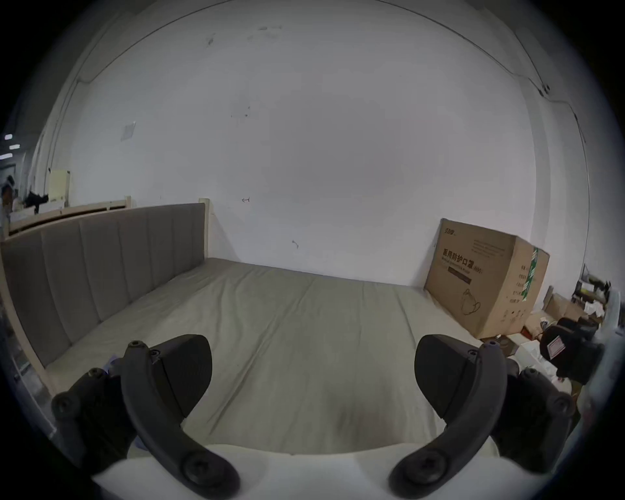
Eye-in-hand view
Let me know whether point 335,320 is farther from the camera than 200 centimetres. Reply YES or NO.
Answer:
NO
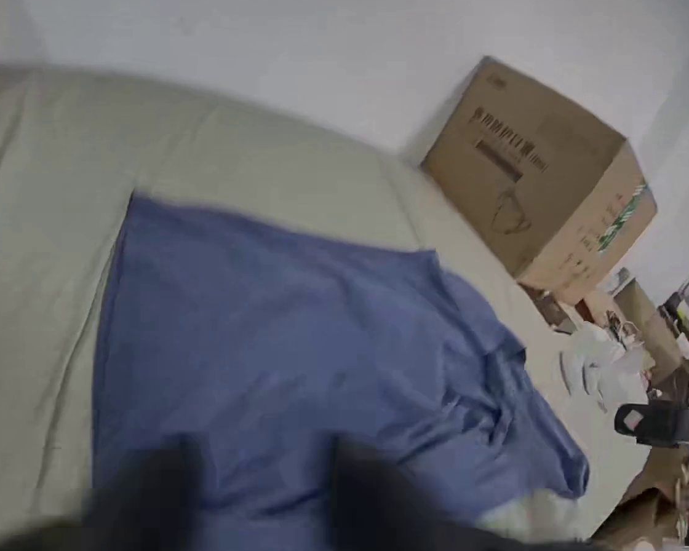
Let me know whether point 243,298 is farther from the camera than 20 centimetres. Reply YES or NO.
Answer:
YES
